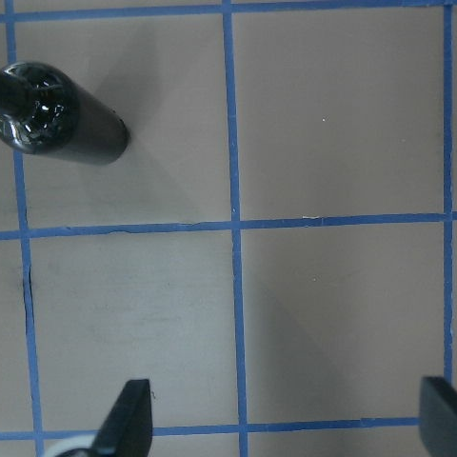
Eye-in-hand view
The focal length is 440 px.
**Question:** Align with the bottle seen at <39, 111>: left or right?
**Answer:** That's left.

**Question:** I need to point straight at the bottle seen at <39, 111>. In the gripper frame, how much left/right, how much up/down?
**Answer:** Move the gripper 164 millimetres left and 126 millimetres up.

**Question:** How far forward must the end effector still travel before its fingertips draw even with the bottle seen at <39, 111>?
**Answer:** 174 millimetres more.

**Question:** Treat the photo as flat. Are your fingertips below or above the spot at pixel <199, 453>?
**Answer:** In the photo, the fingertips are above the spot at pixel <199, 453>.

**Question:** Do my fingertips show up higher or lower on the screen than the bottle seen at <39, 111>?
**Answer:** The fingertips are lower in the picture.

